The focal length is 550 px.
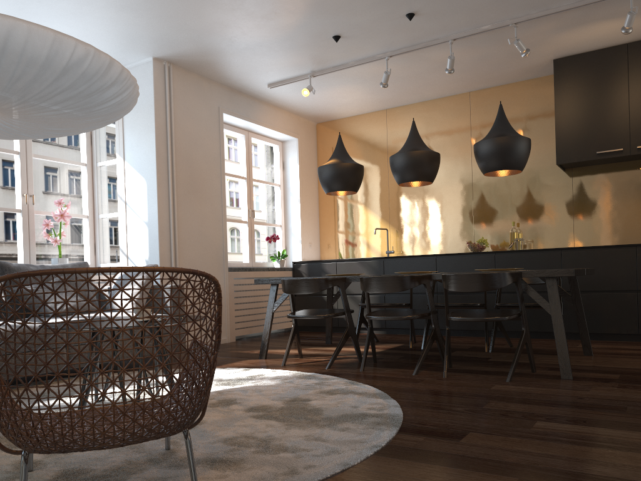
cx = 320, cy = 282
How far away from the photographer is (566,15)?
182 inches

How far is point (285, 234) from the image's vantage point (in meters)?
7.34

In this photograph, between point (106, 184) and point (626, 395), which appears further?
point (106, 184)

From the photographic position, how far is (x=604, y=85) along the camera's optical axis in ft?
17.4

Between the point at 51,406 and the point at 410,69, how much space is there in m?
5.18

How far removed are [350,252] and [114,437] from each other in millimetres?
5940

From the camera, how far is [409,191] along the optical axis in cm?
690

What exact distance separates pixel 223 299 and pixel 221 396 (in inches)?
113

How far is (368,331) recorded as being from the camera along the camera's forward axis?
4137 millimetres

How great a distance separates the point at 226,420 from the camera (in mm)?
2621

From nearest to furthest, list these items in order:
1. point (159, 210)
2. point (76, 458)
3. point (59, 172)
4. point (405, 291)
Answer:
point (76, 458) → point (159, 210) → point (405, 291) → point (59, 172)

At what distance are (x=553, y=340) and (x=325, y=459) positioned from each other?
3987mm

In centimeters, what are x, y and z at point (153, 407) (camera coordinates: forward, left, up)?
(160, 48, -36)

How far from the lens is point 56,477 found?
75.5 inches

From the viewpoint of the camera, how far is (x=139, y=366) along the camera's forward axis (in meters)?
2.81

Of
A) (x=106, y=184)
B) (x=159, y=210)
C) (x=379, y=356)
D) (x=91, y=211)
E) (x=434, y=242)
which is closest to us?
(x=379, y=356)

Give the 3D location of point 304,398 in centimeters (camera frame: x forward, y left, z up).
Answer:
(307, 9, -64)

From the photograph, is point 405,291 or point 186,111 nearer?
point 186,111

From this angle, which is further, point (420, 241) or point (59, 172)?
point (59, 172)

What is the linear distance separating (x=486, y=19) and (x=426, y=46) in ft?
2.01

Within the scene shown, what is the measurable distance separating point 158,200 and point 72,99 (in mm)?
2835

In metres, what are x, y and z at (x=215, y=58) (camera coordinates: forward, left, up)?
(5.27, 1.00, 2.13)

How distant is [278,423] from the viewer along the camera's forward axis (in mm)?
2557
